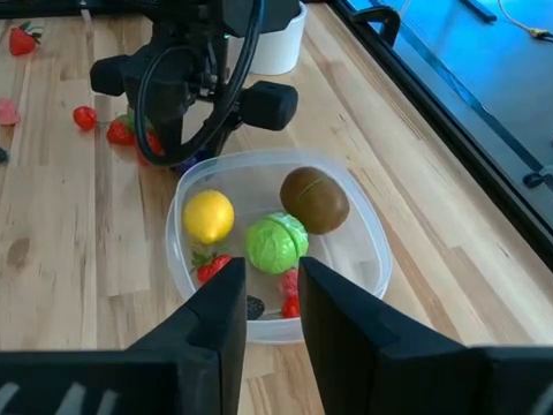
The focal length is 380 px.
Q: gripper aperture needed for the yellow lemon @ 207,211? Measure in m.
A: 0.042 meters
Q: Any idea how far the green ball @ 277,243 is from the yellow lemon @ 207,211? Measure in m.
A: 0.063 meters
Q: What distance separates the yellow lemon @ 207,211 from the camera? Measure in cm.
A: 31.0 centimeters
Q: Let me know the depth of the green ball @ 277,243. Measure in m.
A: 0.299 meters
